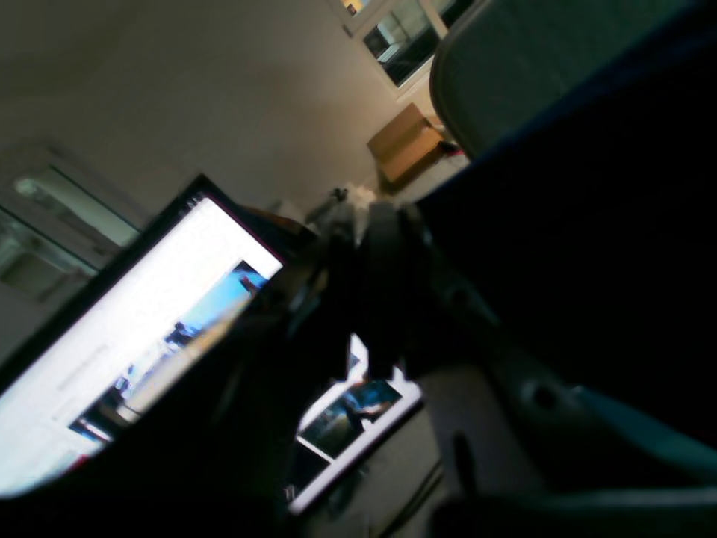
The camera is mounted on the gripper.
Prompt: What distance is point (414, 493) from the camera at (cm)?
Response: 62.3

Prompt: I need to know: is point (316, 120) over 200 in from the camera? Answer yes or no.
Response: No.

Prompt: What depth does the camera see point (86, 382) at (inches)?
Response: 14.7

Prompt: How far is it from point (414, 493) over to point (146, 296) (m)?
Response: 0.497

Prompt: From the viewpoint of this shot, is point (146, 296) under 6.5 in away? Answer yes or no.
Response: No.

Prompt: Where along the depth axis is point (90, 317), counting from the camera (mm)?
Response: 360

